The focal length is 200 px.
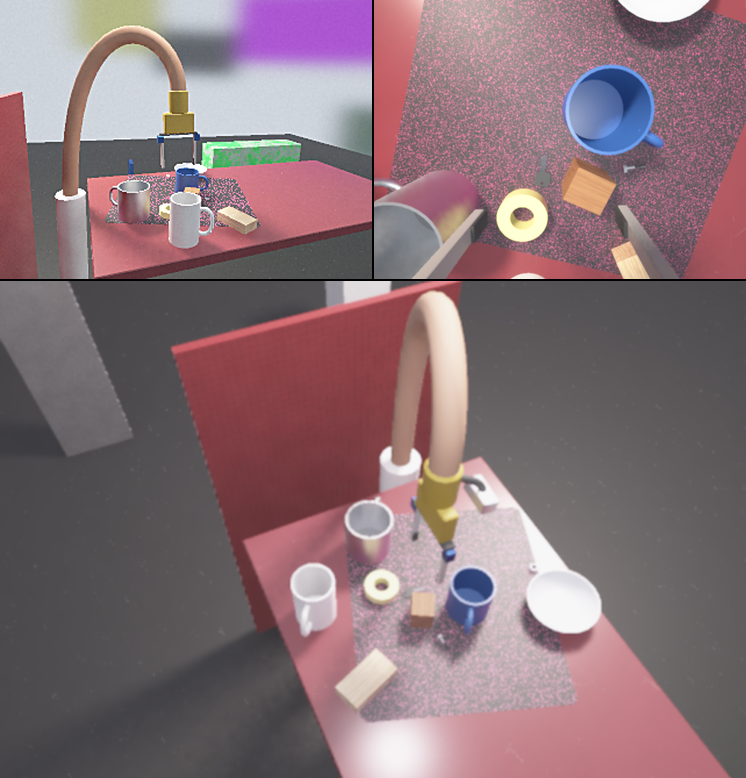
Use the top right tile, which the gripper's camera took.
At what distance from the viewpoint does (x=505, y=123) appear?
26.3 cm

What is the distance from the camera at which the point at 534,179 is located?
27.6cm

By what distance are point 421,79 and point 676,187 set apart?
0.37 metres

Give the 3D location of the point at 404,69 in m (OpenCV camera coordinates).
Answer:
(-0.193, -0.088, 0.249)

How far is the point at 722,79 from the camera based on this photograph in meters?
0.26

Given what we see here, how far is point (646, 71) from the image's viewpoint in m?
0.26

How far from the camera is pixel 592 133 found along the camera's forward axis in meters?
0.26

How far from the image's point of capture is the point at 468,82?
0.831ft

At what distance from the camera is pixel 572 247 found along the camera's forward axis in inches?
11.56

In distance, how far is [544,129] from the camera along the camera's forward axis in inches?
10.45

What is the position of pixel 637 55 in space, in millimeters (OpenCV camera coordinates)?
(100, -109, 253)

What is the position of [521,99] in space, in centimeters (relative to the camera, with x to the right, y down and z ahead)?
(-5.0, -5.3, 25.8)

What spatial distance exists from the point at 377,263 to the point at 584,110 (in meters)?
0.28

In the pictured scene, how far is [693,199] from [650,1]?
27.2 cm

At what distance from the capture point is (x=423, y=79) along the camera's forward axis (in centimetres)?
25.1

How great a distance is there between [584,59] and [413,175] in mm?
272
